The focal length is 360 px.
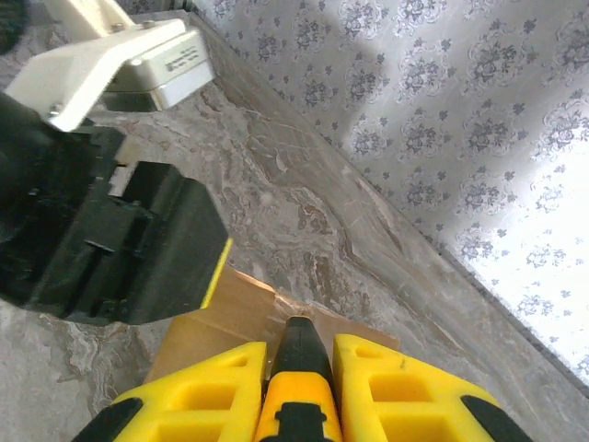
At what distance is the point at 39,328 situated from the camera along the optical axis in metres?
0.29

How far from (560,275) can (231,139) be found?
48.6cm

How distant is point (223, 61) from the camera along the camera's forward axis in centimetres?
58.4

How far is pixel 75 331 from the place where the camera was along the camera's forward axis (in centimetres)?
30.0

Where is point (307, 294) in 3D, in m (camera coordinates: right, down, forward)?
(0.014, 0.084, 0.414)

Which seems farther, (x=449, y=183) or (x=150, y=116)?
(x=449, y=183)

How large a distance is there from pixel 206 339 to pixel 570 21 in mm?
456

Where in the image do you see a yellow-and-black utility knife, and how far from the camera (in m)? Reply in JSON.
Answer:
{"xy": [296, 405], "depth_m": 0.060}

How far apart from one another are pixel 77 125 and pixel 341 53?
476 millimetres

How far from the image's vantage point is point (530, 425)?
17.53 inches

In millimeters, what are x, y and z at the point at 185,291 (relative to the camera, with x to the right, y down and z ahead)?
(-45, 29, 147)

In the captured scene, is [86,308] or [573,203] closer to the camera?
[86,308]

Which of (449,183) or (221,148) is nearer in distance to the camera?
(221,148)

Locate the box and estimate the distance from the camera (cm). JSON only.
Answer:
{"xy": [221, 313], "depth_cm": 17.4}

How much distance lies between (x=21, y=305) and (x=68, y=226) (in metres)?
0.02

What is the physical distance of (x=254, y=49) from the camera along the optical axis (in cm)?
61.4

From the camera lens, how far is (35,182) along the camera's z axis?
0.12 meters

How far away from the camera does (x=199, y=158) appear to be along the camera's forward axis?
45.5 centimetres

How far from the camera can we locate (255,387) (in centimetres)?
6.6
